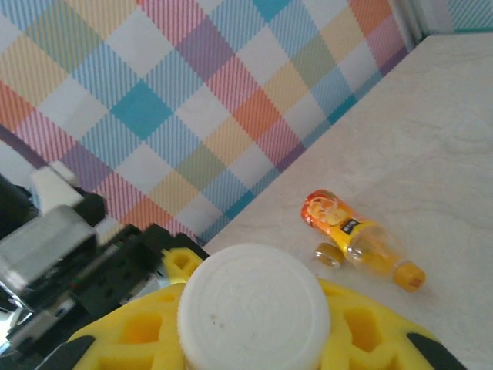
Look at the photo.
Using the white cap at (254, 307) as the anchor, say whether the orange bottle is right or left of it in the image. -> right
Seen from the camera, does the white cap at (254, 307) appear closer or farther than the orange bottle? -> closer
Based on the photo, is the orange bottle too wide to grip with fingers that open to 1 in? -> yes
